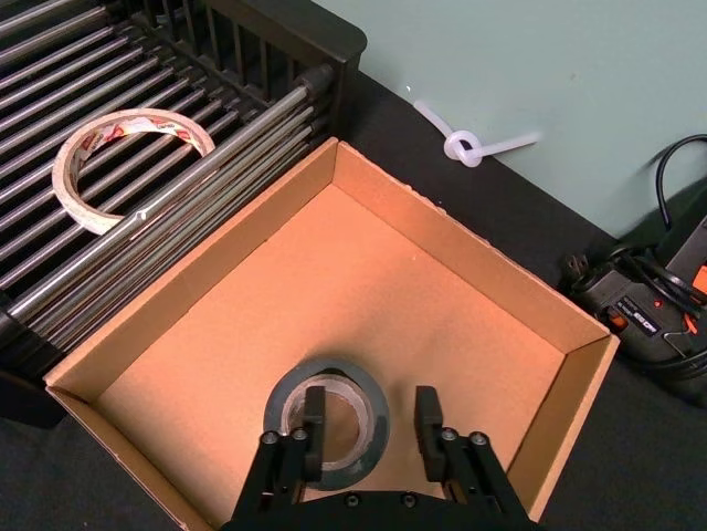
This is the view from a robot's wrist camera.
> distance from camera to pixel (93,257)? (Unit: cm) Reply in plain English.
The depth of pixel (93,257) is 17.4 cm.
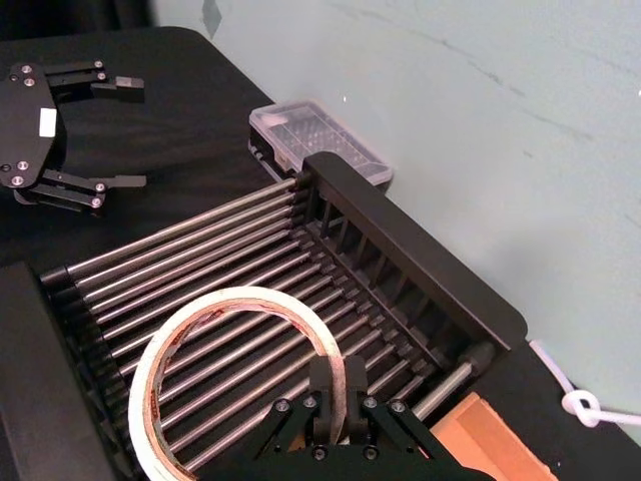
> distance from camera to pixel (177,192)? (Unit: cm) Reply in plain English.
The depth of pixel (177,192) is 41.2 cm.
